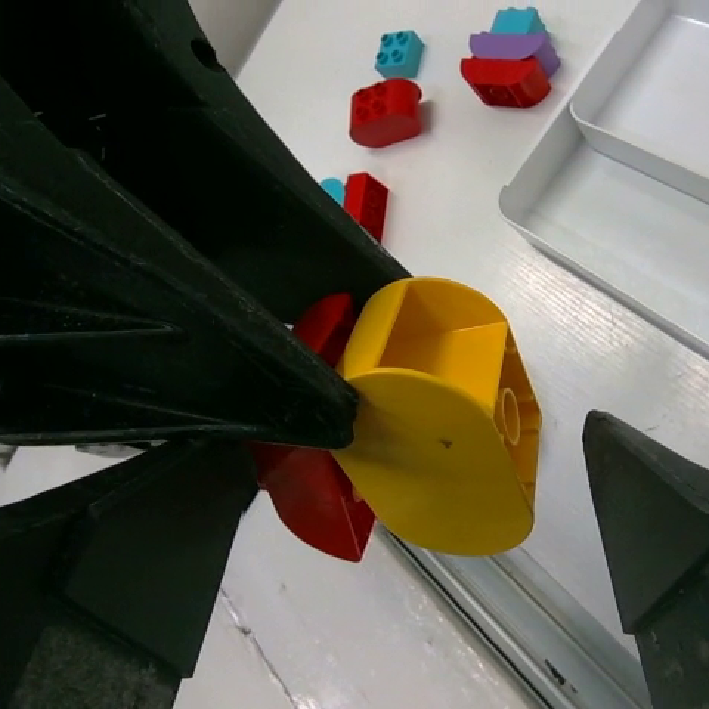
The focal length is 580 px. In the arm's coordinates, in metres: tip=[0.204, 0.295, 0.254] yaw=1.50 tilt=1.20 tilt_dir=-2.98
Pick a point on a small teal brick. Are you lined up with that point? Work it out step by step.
Small teal brick: pixel (402, 48)
Where the gripper would land, going straight down: (417, 424)
Error right in the image ≈ -0.151 m
Error up in the image ≈ 0.345 m
Image right, in the arm's axes = (cos(yaw), sin(yaw)) = (cos(1.50), sin(1.50)) = (0.071, 0.997)
Image up, in the arm's axes = (-sin(yaw), cos(yaw)) = (-0.997, 0.071)
Move = error right · image right + error up · image up = -0.151 · (0.071, 0.997) + 0.345 · (-0.997, 0.071) = (-0.355, -0.126) m
Target = tip + move = (0.204, 0.295) + (-0.355, -0.126) = (-0.151, 0.169) m
Length of the move = √((-0.355)² + (-0.126)²) = 0.377 m
Lined up (within 0.02 m)? 0.377 ≥ 0.02, so no
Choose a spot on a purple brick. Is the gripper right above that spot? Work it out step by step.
Purple brick: pixel (488, 45)
Where the gripper would land, going straight down: (417, 424)
Error right in the image ≈ -0.069 m (as if seen from straight overhead; perspective puts the point's pixel right of the landing spot)
Error up in the image ≈ 0.302 m
Image right, in the arm's axes = (cos(yaw), sin(yaw)) = (cos(1.50), sin(1.50)) = (0.071, 0.997)
Image up, in the arm's axes = (-sin(yaw), cos(yaw)) = (-0.997, 0.071)
Move = error right · image right + error up · image up = -0.069 · (0.071, 0.997) + 0.302 · (-0.997, 0.071) = (-0.306, -0.047) m
Target = tip + move = (0.204, 0.295) + (-0.306, -0.047) = (-0.102, 0.248) m
Length of the move = √((-0.306)² + (-0.047)²) = 0.310 m
Lined up (within 0.02 m)? 0.310 ≥ 0.02, so no
